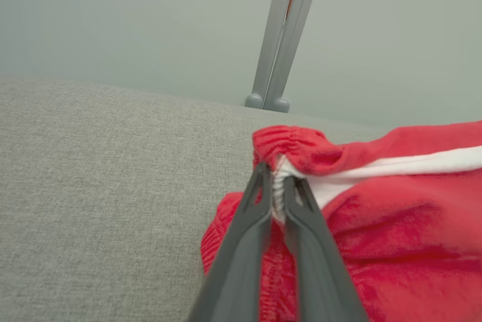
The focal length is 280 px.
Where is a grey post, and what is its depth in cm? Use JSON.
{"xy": [283, 35], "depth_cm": 56.3}
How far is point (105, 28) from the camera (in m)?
0.518
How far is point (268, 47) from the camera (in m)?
0.574
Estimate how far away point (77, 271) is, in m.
0.140
